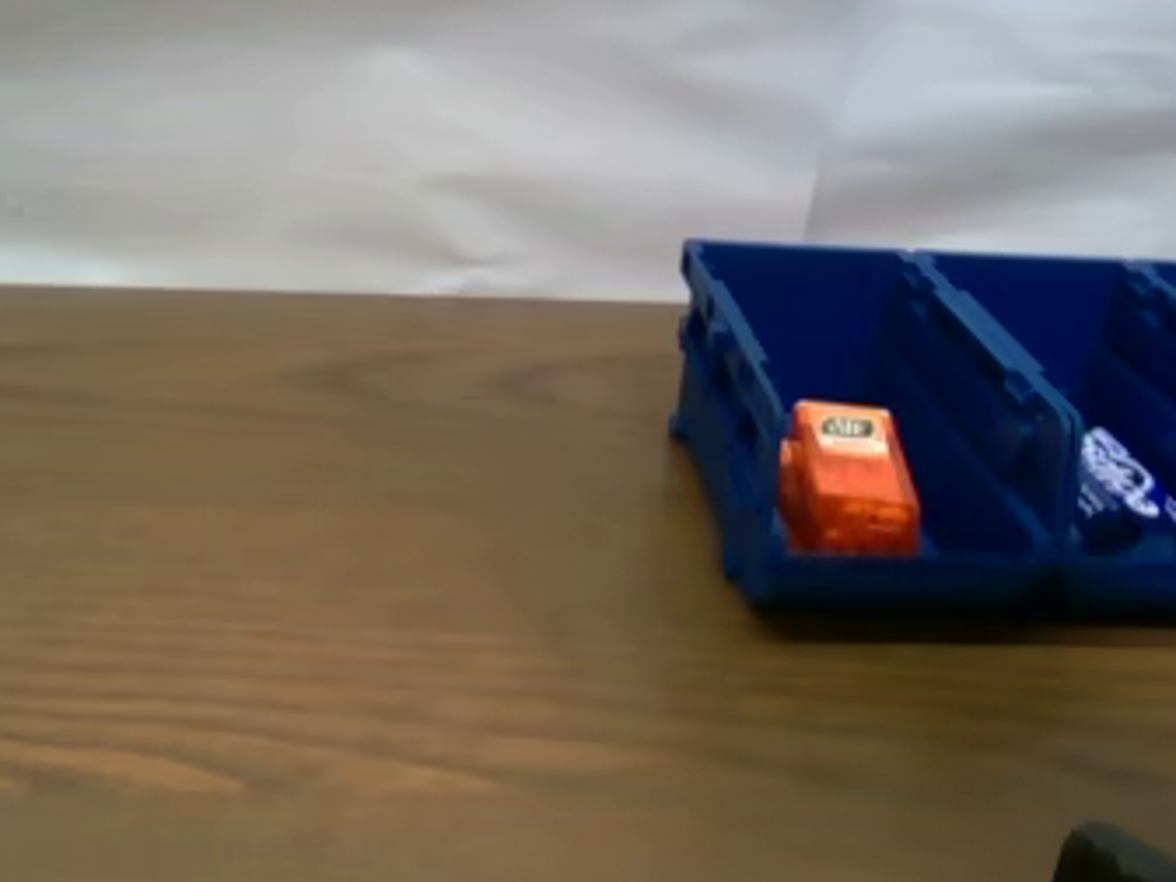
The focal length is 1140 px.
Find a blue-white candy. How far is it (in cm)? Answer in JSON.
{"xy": [1121, 481], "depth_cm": 42.2}
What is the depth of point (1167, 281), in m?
0.46
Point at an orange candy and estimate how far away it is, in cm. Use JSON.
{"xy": [845, 481], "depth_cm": 39.2}
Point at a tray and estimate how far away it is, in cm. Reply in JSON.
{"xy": [974, 551], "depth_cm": 40.4}
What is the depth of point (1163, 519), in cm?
42.0
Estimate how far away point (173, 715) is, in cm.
34.3
